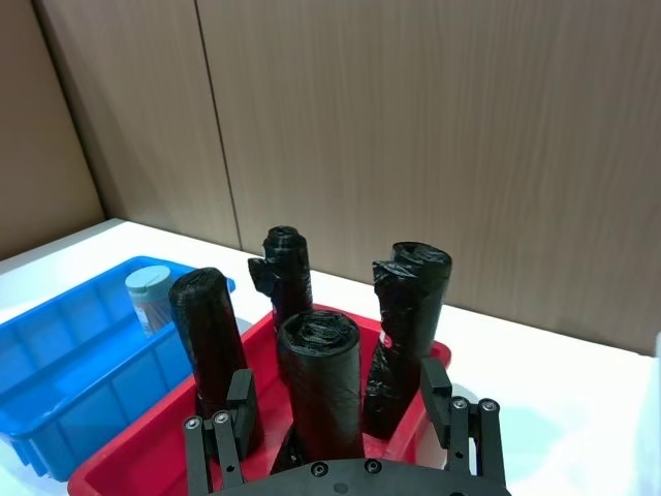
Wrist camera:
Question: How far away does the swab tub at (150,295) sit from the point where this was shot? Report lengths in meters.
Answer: 0.451 m

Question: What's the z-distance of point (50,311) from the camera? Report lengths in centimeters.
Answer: 45.1 cm

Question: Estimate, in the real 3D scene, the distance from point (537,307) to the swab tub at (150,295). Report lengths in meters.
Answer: 0.438 m

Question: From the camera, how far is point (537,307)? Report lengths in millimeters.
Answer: 462 mm

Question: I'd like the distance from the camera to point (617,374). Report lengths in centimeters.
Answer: 39.2 cm

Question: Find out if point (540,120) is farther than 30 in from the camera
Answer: no

